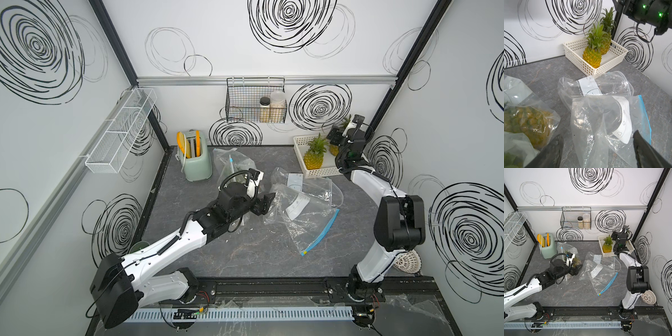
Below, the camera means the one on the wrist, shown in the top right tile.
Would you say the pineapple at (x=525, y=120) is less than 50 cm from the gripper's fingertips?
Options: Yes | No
Yes

